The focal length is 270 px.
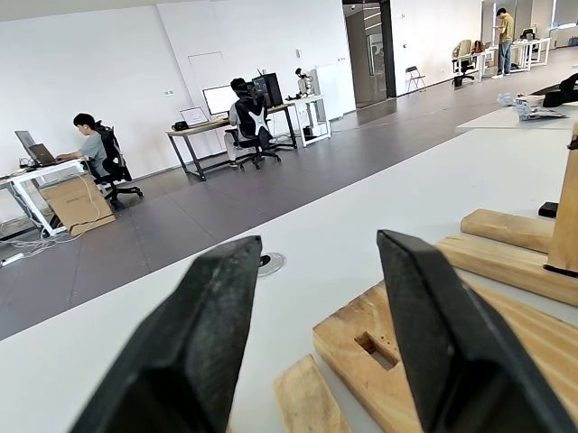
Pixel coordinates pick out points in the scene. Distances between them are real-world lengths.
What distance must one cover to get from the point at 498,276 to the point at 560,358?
93mm

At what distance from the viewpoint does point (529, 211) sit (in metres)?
0.35

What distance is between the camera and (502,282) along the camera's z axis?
24.8cm

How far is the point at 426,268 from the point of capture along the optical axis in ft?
0.22

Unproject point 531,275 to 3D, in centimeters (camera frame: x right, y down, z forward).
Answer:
(18.9, 3.8, 22.7)

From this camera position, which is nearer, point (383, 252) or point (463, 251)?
point (383, 252)

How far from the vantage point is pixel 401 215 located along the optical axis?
406mm

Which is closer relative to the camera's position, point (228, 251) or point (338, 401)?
point (228, 251)

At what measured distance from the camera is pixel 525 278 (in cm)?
23.0

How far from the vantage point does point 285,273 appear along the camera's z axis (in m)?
0.34

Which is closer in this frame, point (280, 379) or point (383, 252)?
point (383, 252)

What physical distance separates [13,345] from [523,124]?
1.06 meters

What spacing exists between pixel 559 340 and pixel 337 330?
144 millimetres

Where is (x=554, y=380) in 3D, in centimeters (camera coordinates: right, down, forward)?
(14.4, 8.6, 15.4)

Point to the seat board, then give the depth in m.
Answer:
[535,341], 0.177 m

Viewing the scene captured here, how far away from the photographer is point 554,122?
650 mm

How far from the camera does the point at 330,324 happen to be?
0.22m

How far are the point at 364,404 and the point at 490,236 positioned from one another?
9.25 inches
